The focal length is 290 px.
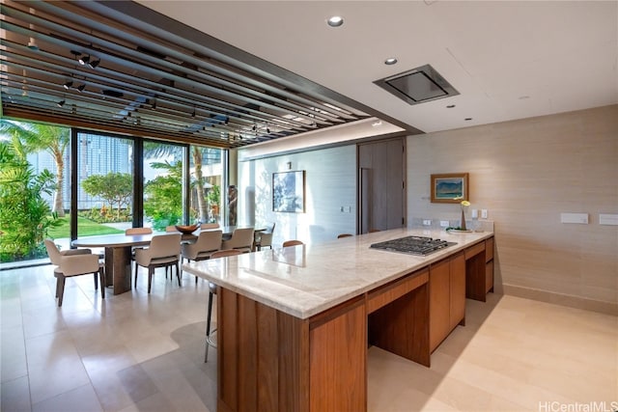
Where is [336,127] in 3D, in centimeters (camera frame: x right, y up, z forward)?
(56, 158, 577)

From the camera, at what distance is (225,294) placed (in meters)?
1.75

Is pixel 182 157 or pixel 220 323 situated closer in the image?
pixel 220 323

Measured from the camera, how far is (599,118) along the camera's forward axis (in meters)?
3.34

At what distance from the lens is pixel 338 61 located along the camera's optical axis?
2344 mm

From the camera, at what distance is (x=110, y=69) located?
10.3 ft

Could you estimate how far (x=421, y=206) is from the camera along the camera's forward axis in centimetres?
473

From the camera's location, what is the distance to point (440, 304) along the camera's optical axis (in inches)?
98.2

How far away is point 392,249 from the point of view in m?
2.52

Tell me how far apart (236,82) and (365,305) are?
2990 mm

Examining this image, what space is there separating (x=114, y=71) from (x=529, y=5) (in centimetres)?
371

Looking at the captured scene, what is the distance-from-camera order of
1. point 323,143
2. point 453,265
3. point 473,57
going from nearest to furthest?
point 473,57 → point 453,265 → point 323,143

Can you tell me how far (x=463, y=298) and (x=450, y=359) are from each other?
77 cm

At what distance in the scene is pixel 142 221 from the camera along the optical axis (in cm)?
646

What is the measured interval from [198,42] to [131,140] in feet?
17.8

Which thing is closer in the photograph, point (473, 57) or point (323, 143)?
point (473, 57)

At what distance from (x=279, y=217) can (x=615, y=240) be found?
5.72 metres

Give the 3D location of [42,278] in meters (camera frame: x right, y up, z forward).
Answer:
(-4.49, -1.22, 4.80)

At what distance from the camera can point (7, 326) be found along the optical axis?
9.82 ft

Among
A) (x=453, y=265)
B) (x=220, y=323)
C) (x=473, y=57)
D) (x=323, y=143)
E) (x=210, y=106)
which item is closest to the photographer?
(x=220, y=323)

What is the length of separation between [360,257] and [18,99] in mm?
5471

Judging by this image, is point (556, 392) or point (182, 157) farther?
point (182, 157)

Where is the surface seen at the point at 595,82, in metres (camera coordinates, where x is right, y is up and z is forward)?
(2.71, 1.17, 2.70)
